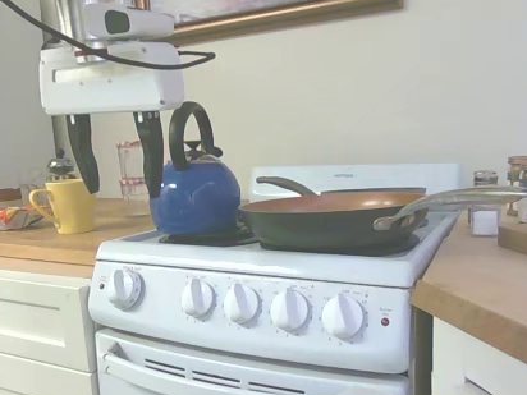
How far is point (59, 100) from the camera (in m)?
0.61
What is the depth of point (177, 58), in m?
0.55
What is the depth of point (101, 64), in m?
0.57
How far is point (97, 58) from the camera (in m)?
0.57
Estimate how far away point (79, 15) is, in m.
0.54
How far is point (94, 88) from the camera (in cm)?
58.1
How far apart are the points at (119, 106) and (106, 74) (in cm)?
3.8
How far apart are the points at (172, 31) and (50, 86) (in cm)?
17.3
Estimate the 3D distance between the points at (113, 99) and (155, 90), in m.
0.06
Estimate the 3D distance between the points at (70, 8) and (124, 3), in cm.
5.6
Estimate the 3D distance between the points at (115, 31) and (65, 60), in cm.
10.1
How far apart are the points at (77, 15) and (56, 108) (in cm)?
12.8
